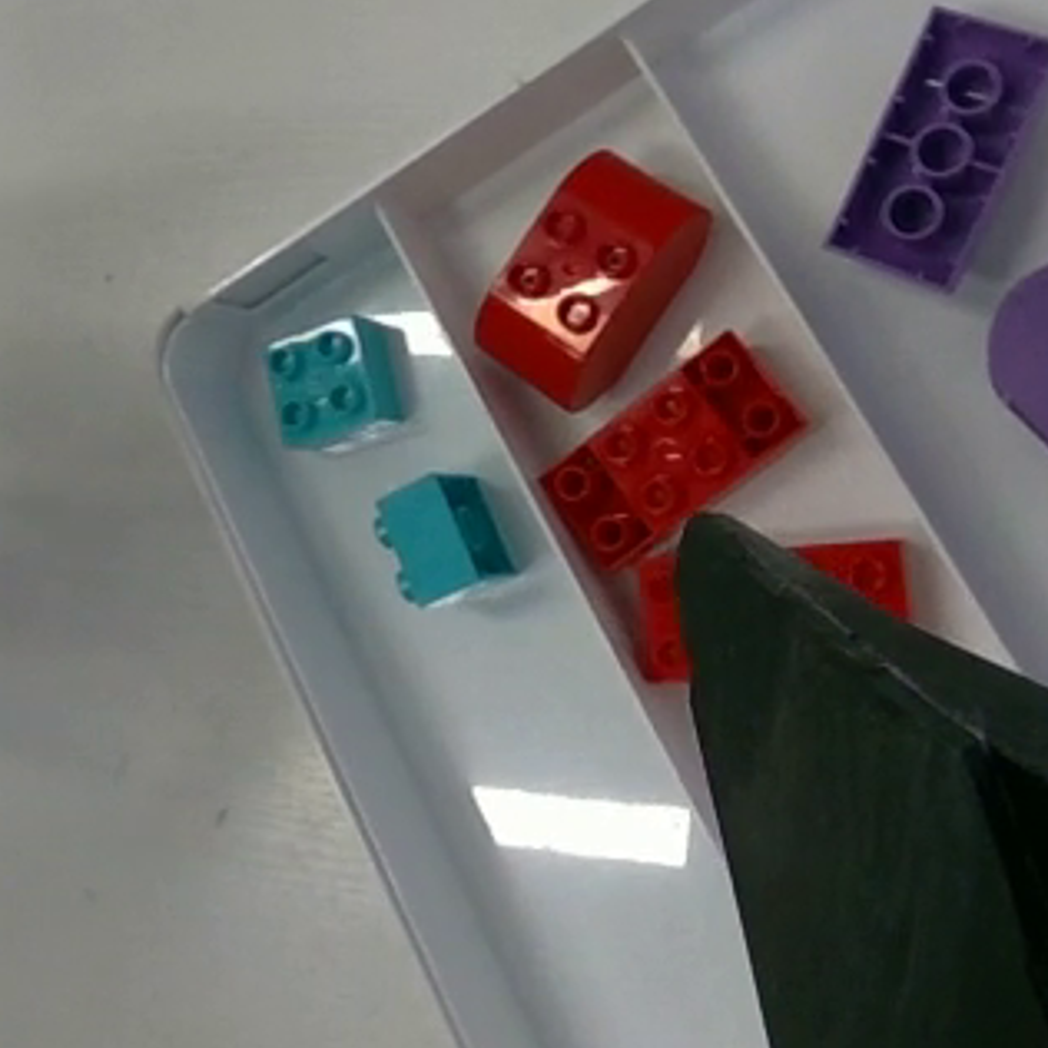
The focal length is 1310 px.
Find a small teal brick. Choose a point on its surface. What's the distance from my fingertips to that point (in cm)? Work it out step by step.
Where the fingertips would meet: at (315, 540), depth ≈ 14.9 cm
Small teal brick: at (436, 519), depth ≈ 34.5 cm
Forward = object depth − fingertip depth = 34.5 − 14.9 = 19.6 cm
Right of the fingertips ≈ 2.5 cm
Down from the fingertips ≈ 1.9 cm
Distance = √(forward² + right² + down²) = √(19.6² + 2.5² + 1.9²) = 19.8 cm
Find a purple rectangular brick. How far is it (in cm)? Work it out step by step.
Pixel: (980, 77)
Opposite edges: (889, 266), (1001, 29)
Size in the image = √((1001 − 889)² + (266 − 29)²) = 262 px
True size ≈ 6.1 cm
Distance = focal length × true size / size in the image = 1310 × 6.1 / 262 = 30.5 cm
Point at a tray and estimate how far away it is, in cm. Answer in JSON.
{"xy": [522, 781], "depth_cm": 35.9}
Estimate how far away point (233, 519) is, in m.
0.370
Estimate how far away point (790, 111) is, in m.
0.343
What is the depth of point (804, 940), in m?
0.104
